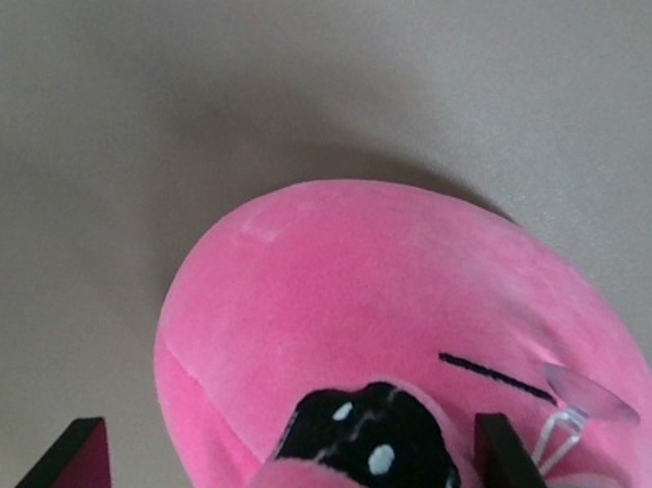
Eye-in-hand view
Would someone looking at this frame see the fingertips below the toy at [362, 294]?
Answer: Yes.
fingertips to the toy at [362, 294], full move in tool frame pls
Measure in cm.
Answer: 2.1 cm to the right, then 2.2 cm up, then 5.2 cm forward.
